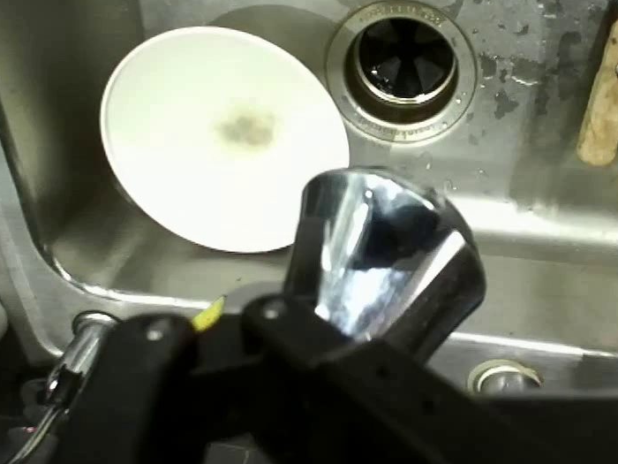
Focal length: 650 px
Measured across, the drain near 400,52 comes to 0.114 m.
